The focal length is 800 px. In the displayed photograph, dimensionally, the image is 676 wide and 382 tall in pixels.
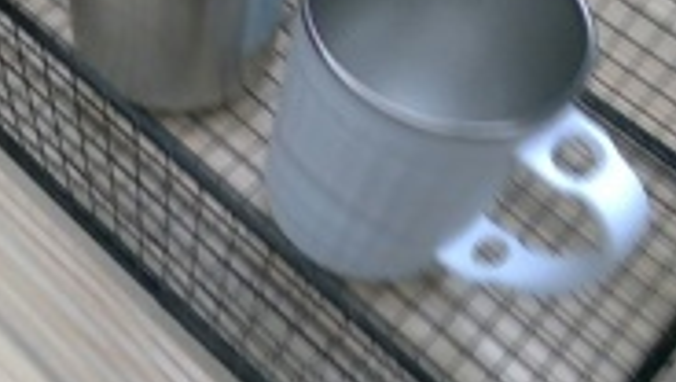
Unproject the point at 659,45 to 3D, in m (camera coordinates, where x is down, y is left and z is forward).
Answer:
(-0.068, -0.151, 0.412)

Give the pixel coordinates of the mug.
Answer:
(424,101)

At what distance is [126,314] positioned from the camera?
0.289 meters

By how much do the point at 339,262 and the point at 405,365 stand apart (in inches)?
3.63

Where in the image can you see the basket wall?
(185, 218)

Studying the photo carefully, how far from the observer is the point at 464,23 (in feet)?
0.877

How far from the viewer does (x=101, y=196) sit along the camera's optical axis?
1.016ft

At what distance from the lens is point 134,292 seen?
0.965 ft

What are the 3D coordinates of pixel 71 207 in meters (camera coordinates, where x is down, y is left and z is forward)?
(0.006, 0.104, 0.303)

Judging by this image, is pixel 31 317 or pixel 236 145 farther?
pixel 236 145

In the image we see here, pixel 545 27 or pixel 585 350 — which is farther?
pixel 585 350

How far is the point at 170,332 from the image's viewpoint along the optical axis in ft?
0.947

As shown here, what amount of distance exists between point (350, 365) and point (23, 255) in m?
0.131

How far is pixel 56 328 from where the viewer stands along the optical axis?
0.921 ft

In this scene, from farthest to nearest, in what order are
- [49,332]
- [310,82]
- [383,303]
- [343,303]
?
[383,303] > [49,332] > [310,82] > [343,303]

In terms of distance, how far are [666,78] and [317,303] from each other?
8.25 inches

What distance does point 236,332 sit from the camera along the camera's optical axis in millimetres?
289

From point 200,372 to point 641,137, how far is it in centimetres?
21.7

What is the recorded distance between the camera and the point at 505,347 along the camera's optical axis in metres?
0.309
